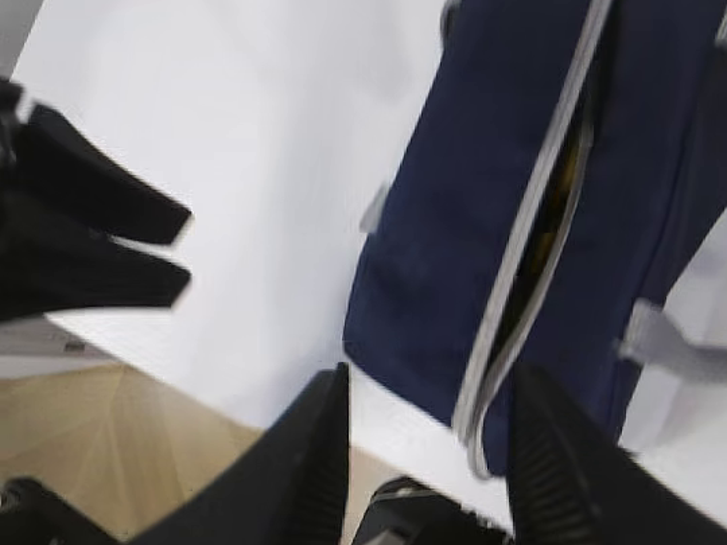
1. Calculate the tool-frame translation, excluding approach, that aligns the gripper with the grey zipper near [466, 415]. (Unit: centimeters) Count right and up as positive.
(1.8, -8.7)
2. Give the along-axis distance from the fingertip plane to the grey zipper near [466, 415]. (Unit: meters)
0.116
